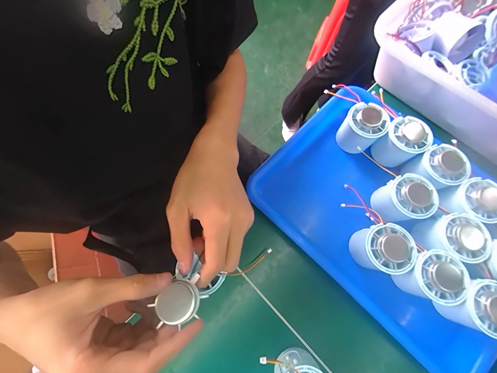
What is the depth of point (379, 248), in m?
0.242
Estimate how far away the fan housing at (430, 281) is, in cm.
25.5
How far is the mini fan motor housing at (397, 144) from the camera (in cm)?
31.0
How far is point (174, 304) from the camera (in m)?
0.167
